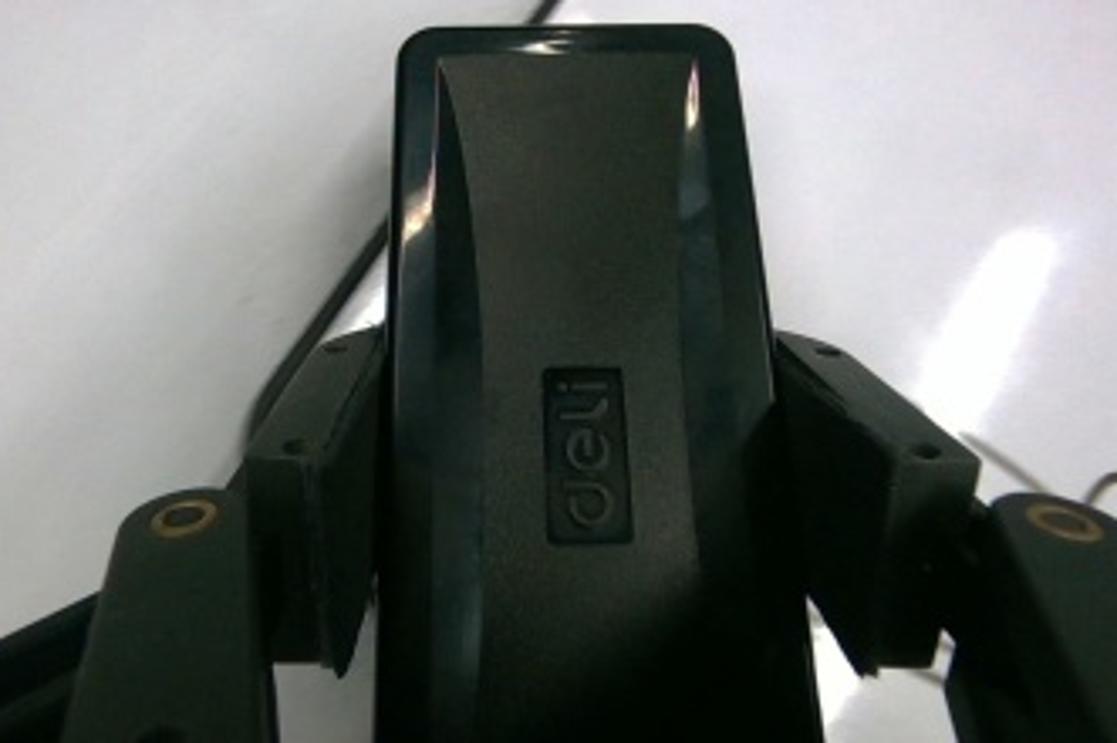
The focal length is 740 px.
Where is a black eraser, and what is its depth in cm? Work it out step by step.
Location: (582, 373)
Edge pixels: (393, 385), (771, 385)
Apparent span = 771 - 393 = 378 px
Real span ≈ 4.1 cm
Depth = focal length · real span / apparent span = 740 · 4.1 / 378 = 8.0 cm
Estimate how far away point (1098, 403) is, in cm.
11.9
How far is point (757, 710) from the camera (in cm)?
7.1
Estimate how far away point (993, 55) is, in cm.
13.9
